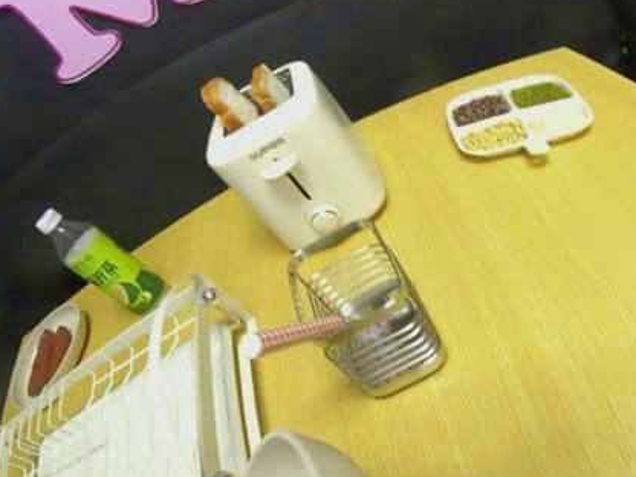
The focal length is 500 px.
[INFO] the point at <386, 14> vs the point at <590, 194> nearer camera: point at <590, 194>
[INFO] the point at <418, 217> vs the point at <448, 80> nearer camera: point at <418, 217>
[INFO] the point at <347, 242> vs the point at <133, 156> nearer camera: point at <347, 242>
